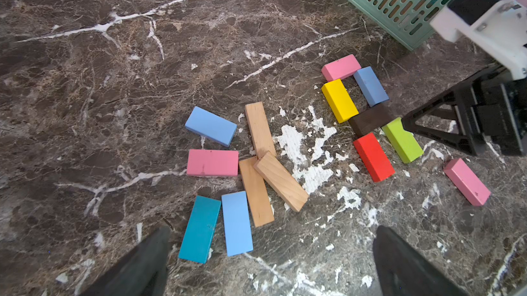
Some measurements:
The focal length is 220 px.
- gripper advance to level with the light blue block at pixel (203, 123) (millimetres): 184
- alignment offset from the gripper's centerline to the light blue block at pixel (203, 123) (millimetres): left: 90, then down: 46
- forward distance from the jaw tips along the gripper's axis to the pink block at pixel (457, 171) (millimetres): 187
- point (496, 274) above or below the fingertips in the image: below
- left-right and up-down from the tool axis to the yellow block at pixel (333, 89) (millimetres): right: 95, then down: 27
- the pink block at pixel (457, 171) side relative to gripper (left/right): right
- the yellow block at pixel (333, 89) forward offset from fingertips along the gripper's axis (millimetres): 250
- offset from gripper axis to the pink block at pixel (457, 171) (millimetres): right: 276, then down: 124
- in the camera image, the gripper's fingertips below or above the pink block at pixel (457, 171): below
